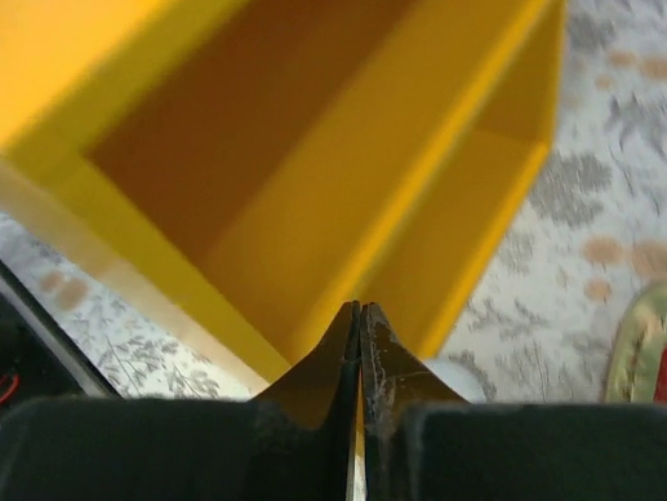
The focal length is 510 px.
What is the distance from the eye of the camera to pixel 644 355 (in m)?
0.330

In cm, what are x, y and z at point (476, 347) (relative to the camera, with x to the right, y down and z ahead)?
(11.7, 8.0, 40.7)

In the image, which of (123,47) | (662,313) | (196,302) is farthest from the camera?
(662,313)

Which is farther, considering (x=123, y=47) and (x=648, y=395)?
(x=648, y=395)

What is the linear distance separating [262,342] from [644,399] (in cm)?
26.5

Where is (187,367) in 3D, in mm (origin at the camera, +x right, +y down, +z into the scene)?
(-134, 108, 476)

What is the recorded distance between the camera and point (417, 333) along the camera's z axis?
1.358 ft

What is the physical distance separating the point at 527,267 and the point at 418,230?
0.103m

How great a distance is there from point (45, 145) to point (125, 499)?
101 mm

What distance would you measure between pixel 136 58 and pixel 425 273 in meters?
0.356

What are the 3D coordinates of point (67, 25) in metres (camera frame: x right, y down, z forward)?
(-0.064, -0.054, 0.124)

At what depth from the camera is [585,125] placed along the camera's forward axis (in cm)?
49.2

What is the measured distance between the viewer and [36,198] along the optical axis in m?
0.130

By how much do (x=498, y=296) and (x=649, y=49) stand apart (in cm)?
34.2

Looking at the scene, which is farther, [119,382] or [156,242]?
[119,382]

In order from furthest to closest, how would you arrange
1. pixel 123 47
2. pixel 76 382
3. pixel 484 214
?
pixel 76 382 > pixel 484 214 > pixel 123 47

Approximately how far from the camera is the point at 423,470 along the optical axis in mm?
31

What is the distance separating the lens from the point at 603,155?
1.538ft

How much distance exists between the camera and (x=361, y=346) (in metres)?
0.107

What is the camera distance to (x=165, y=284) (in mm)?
153

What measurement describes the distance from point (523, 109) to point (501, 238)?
12.2cm

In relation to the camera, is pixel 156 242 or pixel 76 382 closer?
pixel 156 242

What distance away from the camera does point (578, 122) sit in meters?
0.498
